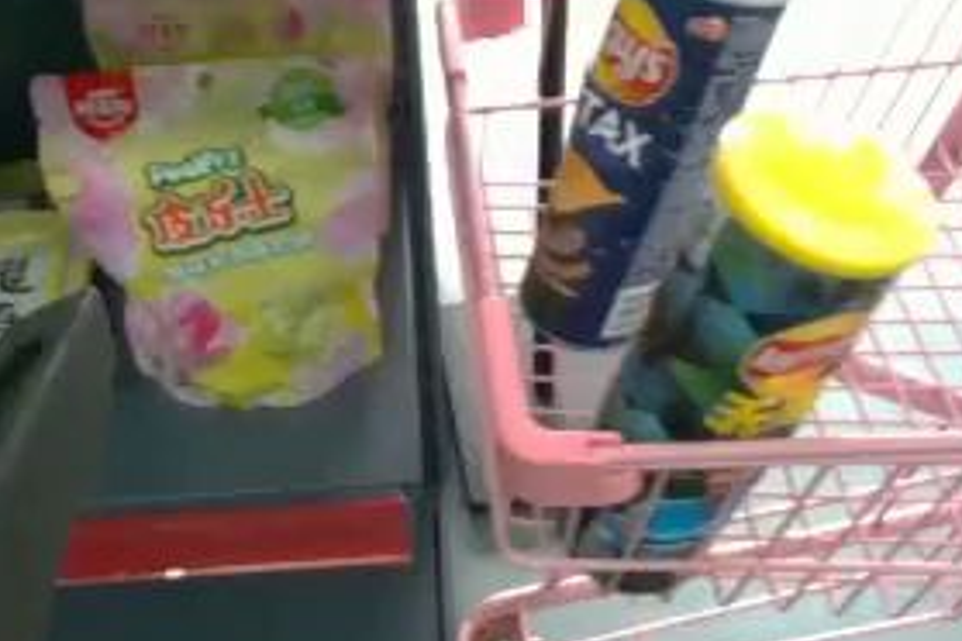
Q: Determine whether the lid at (836, 201) must move left or right to become horizontally centred in the image.
A: left
Q: Someone wants to drag the can at (687, 36) to the lid at (836, 201). Do they drag it right or left in the picture?
A: right
Q: Starting at the lid at (836, 201) in the picture, would you move down or up to reach the can at (687, 36)?
A: up
